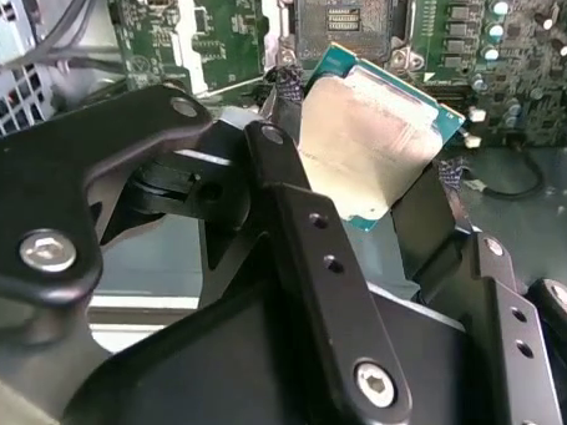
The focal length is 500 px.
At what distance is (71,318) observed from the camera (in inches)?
2.54

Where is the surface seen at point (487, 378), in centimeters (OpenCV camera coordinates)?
(3.2, 2.6, 7.7)

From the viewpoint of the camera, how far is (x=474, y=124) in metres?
0.312

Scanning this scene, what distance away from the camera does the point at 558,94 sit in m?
0.308

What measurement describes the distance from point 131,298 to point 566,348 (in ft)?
0.618

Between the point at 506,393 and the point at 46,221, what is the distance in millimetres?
69

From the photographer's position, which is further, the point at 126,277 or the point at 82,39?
the point at 82,39

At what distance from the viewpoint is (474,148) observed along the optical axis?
33.9 centimetres

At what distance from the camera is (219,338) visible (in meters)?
0.067

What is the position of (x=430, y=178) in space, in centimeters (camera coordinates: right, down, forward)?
(4.4, -1.0, 14.4)

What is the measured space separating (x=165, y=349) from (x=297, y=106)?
0.082 meters

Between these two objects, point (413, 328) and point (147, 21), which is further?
point (147, 21)

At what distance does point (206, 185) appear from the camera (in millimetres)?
106

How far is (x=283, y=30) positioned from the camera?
292 millimetres

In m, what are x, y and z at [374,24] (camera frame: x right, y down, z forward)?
(0.055, -0.113, 0.288)

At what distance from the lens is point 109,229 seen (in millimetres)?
99

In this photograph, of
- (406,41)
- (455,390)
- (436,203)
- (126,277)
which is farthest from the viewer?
(406,41)

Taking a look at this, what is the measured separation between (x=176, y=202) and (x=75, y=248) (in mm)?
40

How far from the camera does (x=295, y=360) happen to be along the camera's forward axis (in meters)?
0.069

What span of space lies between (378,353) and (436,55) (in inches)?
10.78

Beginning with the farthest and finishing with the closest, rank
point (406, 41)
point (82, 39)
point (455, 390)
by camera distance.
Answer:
point (82, 39) → point (406, 41) → point (455, 390)

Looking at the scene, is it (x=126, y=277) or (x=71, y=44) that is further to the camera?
(x=71, y=44)

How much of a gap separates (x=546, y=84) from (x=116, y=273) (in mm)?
283
